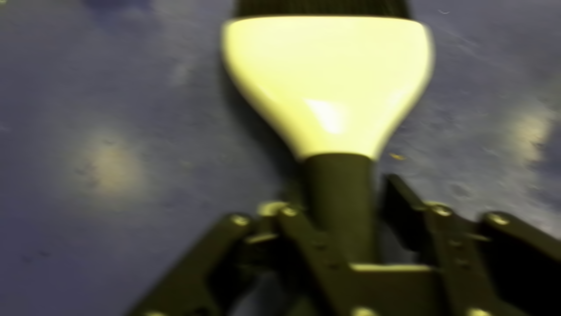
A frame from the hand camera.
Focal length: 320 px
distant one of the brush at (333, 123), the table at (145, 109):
the table
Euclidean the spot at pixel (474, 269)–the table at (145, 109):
20.1 cm
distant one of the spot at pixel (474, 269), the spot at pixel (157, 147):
the spot at pixel (157, 147)
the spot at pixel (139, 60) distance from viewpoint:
24.3 cm
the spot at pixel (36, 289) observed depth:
15.0 cm
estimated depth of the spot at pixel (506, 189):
18.0 cm
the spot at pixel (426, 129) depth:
20.5 cm
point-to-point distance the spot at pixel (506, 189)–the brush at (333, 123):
10.5 cm
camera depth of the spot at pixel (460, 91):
22.4 cm
